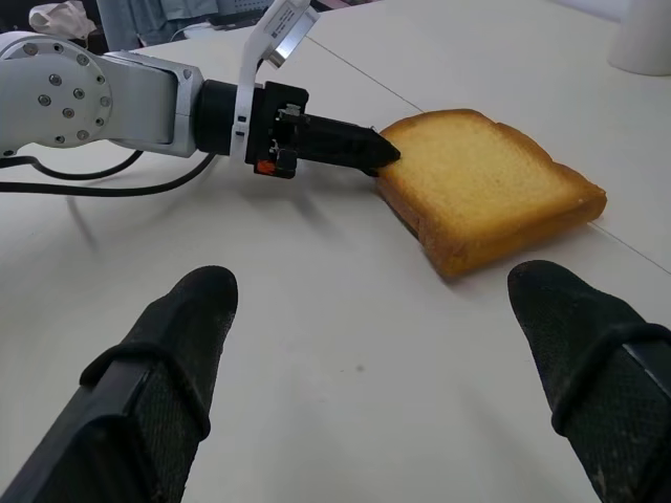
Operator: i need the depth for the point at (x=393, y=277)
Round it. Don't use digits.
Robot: Twenty-five centimetres.
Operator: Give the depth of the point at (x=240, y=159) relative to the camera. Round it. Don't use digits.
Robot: Twenty-eight centimetres.
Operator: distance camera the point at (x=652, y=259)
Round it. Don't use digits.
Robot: Twenty-six centimetres.
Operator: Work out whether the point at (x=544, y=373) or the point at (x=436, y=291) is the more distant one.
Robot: The point at (x=436, y=291).
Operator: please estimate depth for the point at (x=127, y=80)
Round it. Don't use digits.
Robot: Twenty-five centimetres.
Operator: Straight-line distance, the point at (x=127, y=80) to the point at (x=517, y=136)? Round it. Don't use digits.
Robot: Twenty-seven centimetres.
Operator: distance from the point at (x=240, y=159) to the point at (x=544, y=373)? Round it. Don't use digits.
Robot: Twenty-four centimetres.
